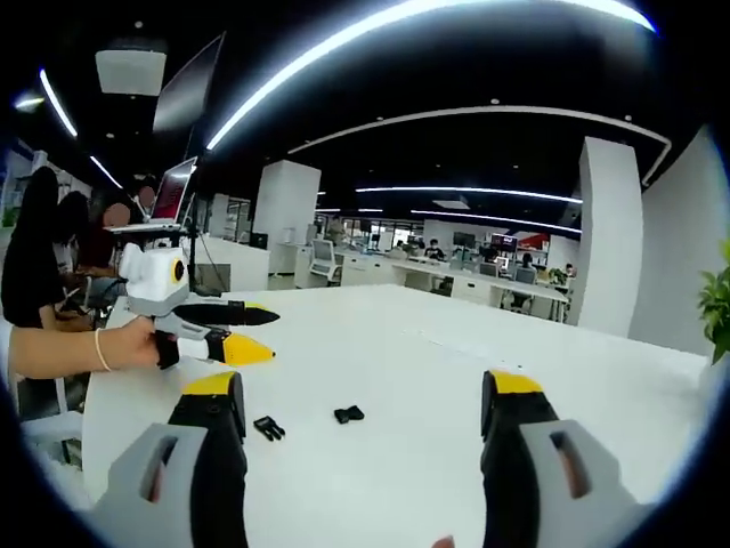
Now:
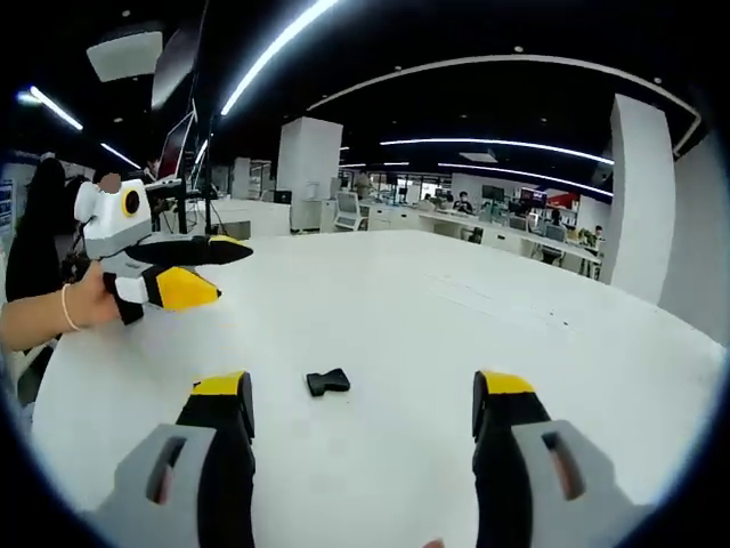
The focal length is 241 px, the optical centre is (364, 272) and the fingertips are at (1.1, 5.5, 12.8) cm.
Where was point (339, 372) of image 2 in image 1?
[355, 407]
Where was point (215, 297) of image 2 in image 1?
[269, 356]
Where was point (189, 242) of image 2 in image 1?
[226, 306]
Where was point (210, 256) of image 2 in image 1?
[244, 318]
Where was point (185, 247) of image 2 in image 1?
[222, 310]
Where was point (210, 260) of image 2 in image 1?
[244, 322]
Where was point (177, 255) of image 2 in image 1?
[214, 315]
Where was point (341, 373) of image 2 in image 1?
[357, 408]
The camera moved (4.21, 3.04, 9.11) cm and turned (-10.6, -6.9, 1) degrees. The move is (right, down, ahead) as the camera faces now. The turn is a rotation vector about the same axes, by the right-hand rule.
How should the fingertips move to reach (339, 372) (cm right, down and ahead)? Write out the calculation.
In image 1: (355, 407)
Lens distortion: large, but it has little effect on this depth
Without the rotation = (355, 407) rotated by (10.6, 6.9, -1) degrees = (386, 354)
Parallax in x = 386 - 339 = 47 px
Pixels from centre = 386 - 364 = 22 px
Depth = (focal length * move right - pixels from centre * move ahead) / parallax = (241 * 4.21 - 22 * 9.11) / 47 = (1014.61 - 200.42) / 47 = 814.19 / 47 = 17.3 cm
Right of the camera ~ -1.9 cm
Down from the camera ~ 7.6 cm
Offset = (right, down, depth) - fingertips = (-1.9, 7.6, 17.3) - (1.1, 5.5, 12.8) = (-3.0, 2.1, 4.5) cm
Between the fingers? no
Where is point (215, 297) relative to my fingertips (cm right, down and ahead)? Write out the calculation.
In image 1: (269, 356)
Lens distortion: too large to triangulate
Estimated depth ~ 14.3 cm
Right of the camera ~ -10.3 cm
Down from the camera ~ 1.7 cm
Offset = (right, down, depth) - fingertips = (-10.3, 1.7, 14.3) - (1.1, 5.5, 12.8) = (-11.4, -3.8, 1.5) cm
Between the fingers? no
